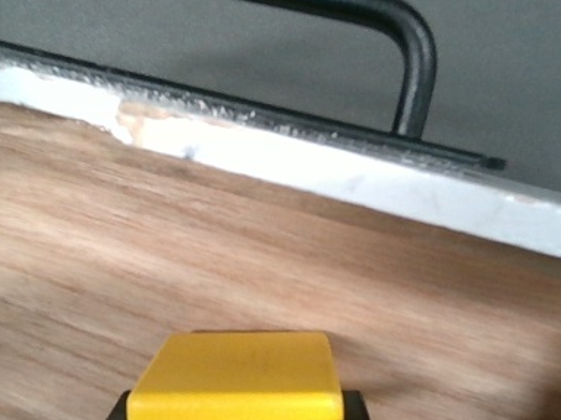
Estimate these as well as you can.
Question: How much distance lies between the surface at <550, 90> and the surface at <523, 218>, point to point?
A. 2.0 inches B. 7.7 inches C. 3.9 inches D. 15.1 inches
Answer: B

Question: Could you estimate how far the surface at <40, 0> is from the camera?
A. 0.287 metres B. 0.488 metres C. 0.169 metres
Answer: A

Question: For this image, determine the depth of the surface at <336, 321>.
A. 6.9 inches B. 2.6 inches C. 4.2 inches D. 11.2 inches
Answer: A

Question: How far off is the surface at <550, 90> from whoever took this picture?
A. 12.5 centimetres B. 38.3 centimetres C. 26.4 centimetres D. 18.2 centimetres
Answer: C

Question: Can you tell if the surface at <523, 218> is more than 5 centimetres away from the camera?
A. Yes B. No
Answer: A

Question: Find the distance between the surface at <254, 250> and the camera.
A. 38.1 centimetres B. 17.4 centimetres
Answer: B

